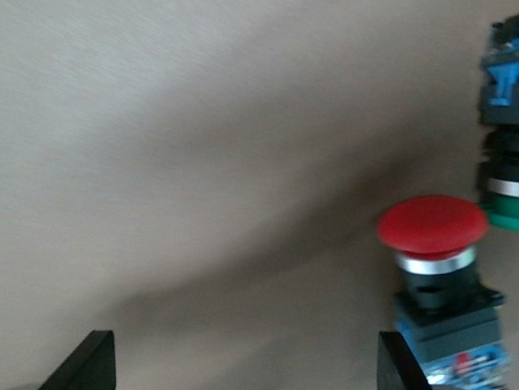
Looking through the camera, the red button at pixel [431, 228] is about 16.1 centimetres away.
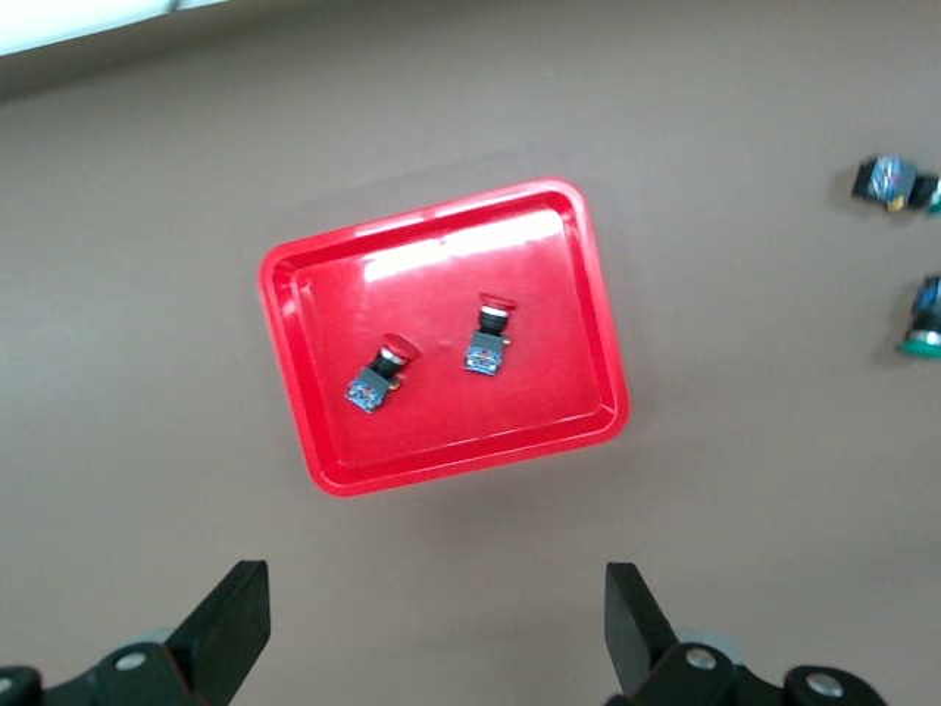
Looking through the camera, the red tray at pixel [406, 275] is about 58.5 centimetres away.
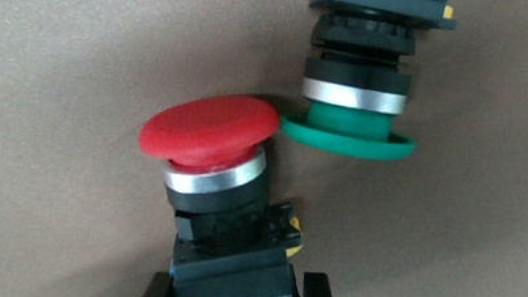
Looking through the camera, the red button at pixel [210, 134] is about 13.3 centimetres away.
